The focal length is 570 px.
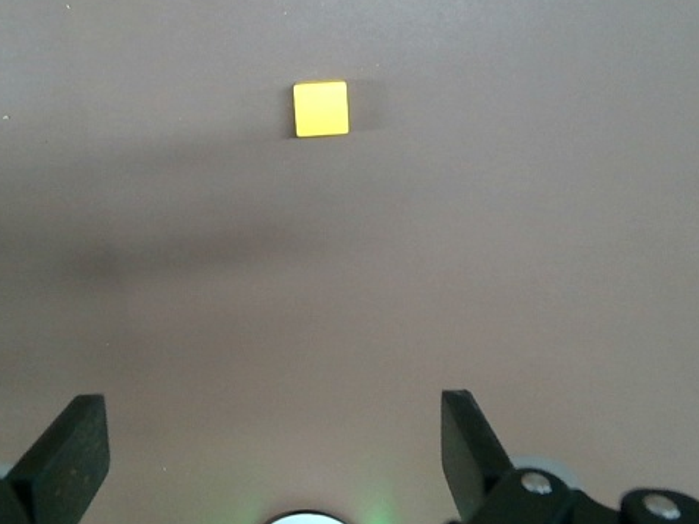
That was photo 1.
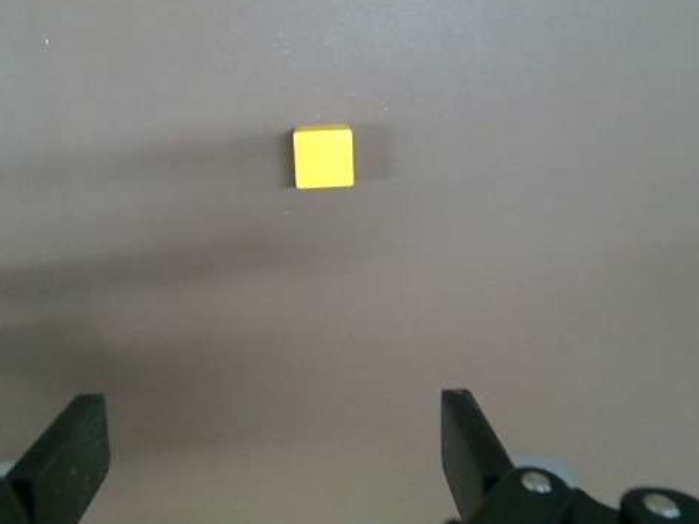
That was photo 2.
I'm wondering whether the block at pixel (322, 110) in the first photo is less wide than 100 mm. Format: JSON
{"estimate": true}
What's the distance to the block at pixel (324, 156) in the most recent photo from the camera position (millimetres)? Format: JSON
{"estimate_mm": 507}
